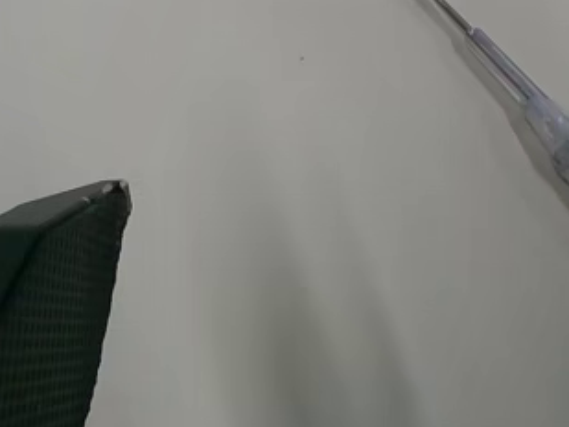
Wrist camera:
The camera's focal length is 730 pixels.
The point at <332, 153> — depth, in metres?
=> about 0.171 m
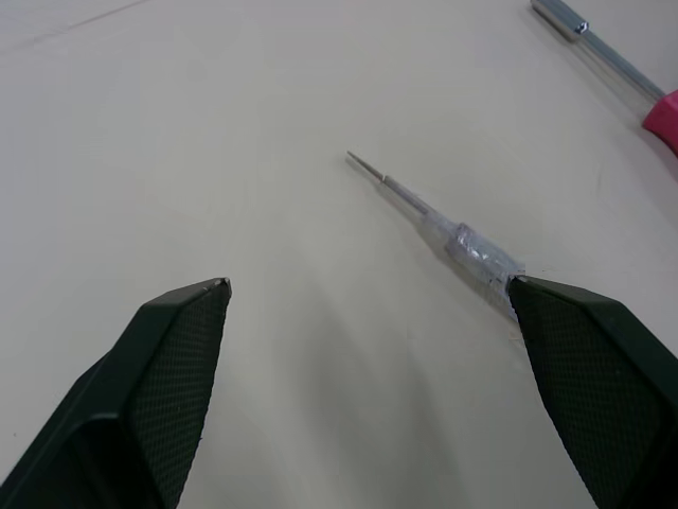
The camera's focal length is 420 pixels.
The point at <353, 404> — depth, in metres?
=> about 0.140 m
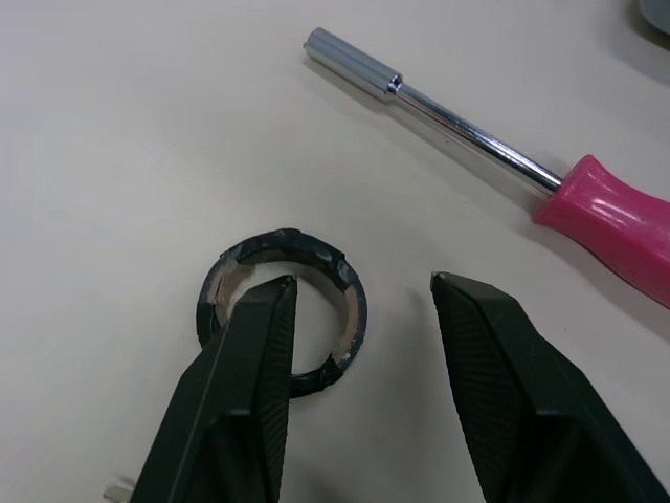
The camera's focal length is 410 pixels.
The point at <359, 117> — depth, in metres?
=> about 0.125 m
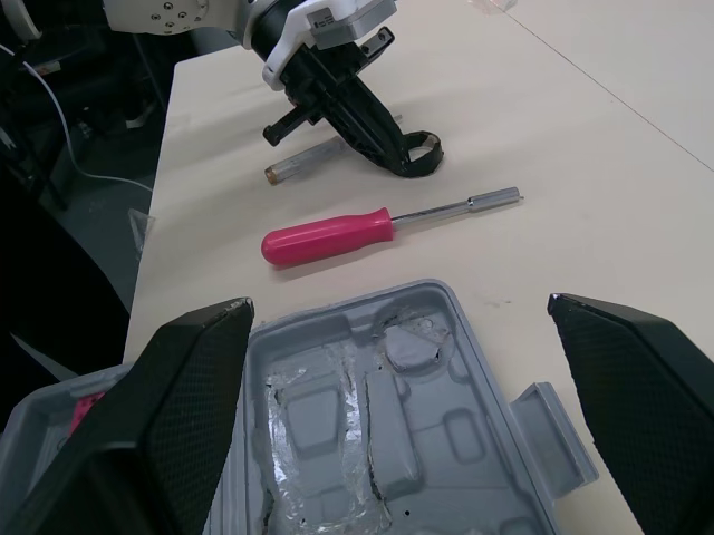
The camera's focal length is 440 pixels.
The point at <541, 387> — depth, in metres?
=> about 0.211 m
